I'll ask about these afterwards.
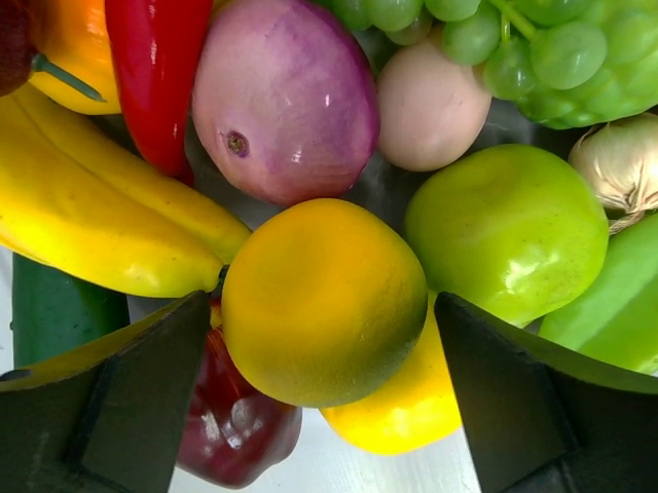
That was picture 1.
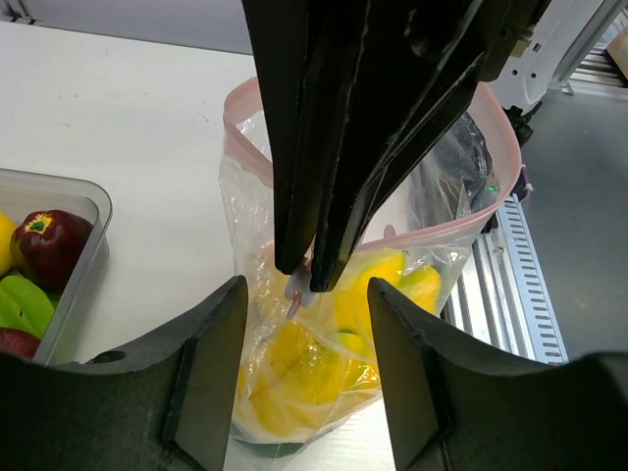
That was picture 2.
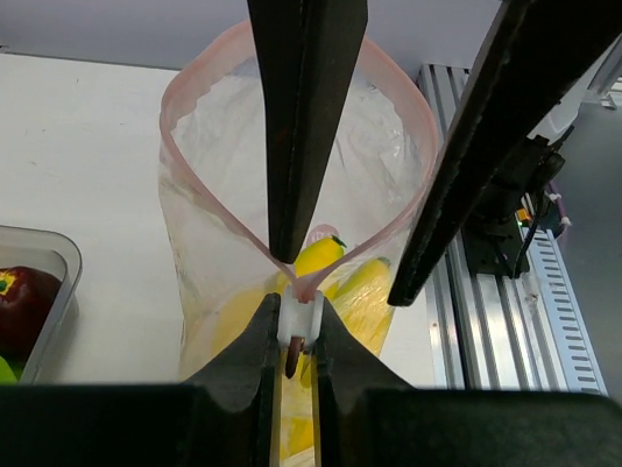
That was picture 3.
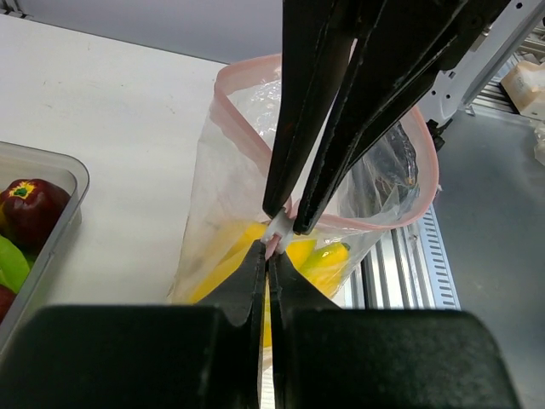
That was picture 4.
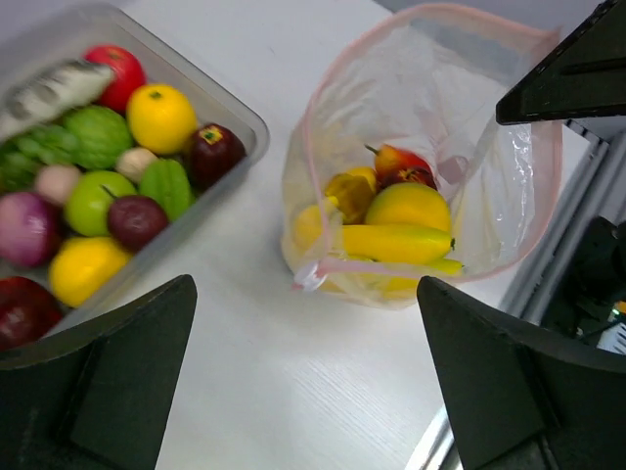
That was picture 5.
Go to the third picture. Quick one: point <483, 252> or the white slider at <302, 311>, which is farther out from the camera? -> point <483, 252>
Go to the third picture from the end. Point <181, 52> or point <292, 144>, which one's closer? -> point <292, 144>
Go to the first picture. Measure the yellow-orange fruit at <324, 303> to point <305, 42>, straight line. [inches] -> 3.2
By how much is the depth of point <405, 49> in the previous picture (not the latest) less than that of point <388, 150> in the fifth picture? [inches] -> 11.0
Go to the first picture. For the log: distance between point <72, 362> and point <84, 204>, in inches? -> 3.2
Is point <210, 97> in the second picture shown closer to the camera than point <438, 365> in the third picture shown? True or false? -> false
